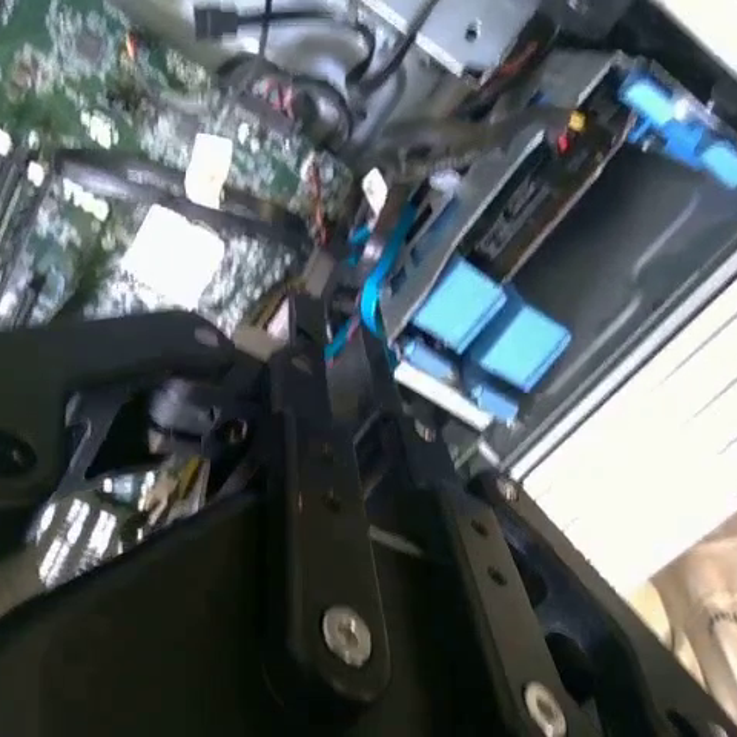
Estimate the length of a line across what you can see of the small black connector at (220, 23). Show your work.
Physical span: about 1.9 cm
Edge pixels: (195, 23), (238, 23)
Span in the image = 238 - 195 = 43 px
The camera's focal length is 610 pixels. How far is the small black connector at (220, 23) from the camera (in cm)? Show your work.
Depth = focal length * physical span / span in the image = 610 * 1.9 / 43 = 27.0 cm
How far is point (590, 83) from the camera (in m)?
0.175
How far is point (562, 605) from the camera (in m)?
0.096
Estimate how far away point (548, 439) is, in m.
0.221
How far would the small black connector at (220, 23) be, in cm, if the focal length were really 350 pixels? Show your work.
Depth = focal length * physical span / span in the image = 350 * 1.9 / 43 = 15.5 cm
